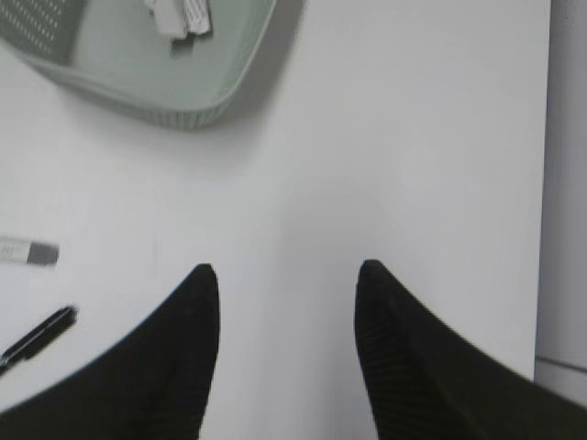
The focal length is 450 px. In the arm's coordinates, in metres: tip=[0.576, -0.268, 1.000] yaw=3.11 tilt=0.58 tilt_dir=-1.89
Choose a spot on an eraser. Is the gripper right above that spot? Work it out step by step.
Eraser: at (27, 249)
Spot straight below the gripper: (230, 274)
Gap right in the image ~ -0.135 m
Gap up in the image ~ 0.018 m
Image right, in the arm's axes = (cos(yaw), sin(yaw)) = (cos(3.11), sin(3.11)) = (-1.000, 0.032)
Image up, in the arm's axes = (-sin(yaw), cos(yaw)) = (-0.032, -1.000)
Move = gap right * image right + gap up * image up = -0.135 * (-1.000, 0.032) + 0.018 * (-0.032, -1.000) = (0.134, -0.022) m
Target = tip + move = (0.576, -0.268) + (0.134, -0.022) = (0.710, -0.290) m
Distance to move = sqrt(0.134**2 + (-0.022)**2) = 0.136 m
Lined up (within 0.02 m)? 0.136 >= 0.02, so no
